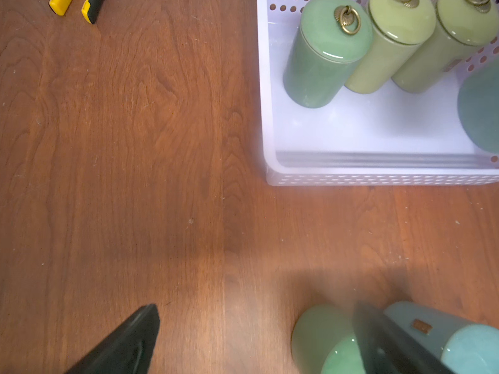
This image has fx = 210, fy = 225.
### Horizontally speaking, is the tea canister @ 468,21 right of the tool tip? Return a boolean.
True

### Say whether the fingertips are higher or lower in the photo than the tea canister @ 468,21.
Lower.

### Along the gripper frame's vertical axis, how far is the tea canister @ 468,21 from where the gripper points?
Up 0.140 meters.

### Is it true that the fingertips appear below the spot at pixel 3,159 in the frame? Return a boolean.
True.

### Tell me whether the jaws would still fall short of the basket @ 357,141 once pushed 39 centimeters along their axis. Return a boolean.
False

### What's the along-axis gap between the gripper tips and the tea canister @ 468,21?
About 0.235 meters.

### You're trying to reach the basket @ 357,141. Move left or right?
Right.

